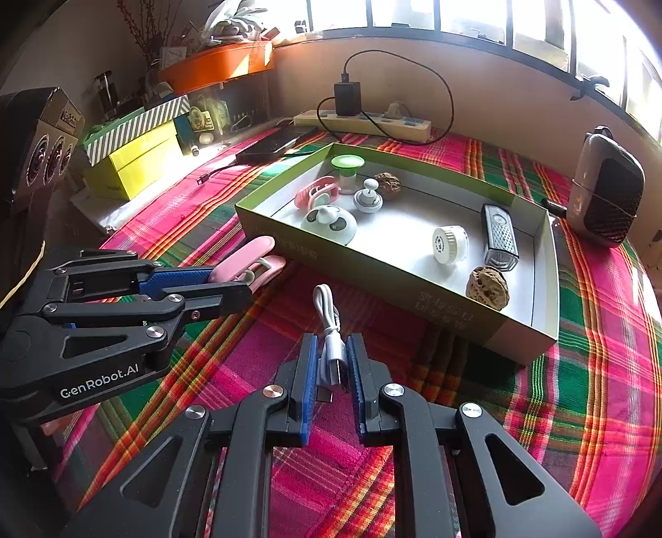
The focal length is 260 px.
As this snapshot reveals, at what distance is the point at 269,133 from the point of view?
0.441 m

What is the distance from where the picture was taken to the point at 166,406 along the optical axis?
0.120 meters

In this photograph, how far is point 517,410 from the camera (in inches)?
4.01

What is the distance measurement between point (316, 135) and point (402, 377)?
41.4 cm

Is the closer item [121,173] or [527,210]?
[527,210]

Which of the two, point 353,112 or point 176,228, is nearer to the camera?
point 176,228

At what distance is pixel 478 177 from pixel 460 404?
0.942ft

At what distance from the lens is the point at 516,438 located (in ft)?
0.299

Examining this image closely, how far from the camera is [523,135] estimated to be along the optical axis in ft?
1.060

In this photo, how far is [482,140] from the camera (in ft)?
1.256

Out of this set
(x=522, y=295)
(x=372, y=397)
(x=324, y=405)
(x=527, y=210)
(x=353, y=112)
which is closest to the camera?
(x=372, y=397)

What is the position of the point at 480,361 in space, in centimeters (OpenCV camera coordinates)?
(9.0, 5.0, 12.6)

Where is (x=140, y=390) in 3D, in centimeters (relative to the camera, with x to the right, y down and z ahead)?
(-12.9, 7.7, 12.5)

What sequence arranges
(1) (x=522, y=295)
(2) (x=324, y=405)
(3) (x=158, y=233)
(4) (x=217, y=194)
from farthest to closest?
(4) (x=217, y=194) > (3) (x=158, y=233) > (1) (x=522, y=295) > (2) (x=324, y=405)

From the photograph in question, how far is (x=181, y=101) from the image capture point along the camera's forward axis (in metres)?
0.328

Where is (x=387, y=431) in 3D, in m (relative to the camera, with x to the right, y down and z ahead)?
(0.017, 0.046, 0.065)

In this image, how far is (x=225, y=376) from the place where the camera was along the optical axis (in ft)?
0.442

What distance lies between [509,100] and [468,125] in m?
0.110

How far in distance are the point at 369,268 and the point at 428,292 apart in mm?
36

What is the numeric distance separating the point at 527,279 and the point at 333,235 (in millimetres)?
161

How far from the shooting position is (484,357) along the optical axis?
0.418 ft

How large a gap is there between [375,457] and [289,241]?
14.0 cm

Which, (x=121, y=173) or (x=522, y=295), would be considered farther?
(x=121, y=173)
